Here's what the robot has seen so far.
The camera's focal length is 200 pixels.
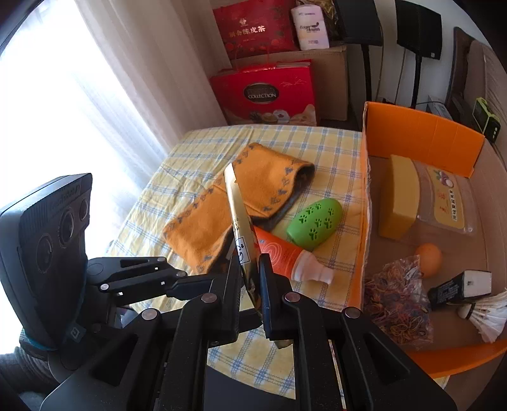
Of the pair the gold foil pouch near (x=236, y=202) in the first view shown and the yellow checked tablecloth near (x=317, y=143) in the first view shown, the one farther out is the yellow checked tablecloth.
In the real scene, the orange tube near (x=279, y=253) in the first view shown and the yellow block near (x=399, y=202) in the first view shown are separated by 5.2 inches, point to point.
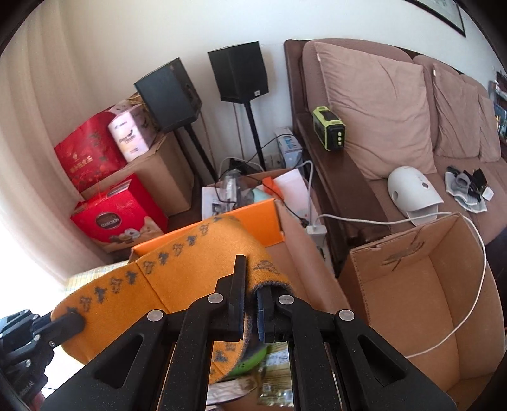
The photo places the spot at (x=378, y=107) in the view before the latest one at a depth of 7.5 inches.
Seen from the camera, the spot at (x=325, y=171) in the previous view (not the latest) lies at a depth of 10.6 inches.
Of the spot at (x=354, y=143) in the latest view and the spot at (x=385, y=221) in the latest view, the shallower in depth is the spot at (x=385, y=221) in the latest view.
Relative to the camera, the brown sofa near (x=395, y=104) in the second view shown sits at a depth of 19.0 inches.
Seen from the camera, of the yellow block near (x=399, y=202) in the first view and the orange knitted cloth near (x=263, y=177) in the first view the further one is the orange knitted cloth.
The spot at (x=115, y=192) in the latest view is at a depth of 19.1 inches.
